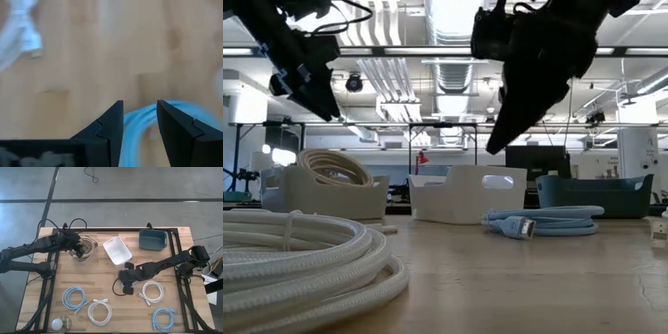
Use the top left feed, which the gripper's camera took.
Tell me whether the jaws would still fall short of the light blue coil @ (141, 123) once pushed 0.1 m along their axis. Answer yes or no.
No.
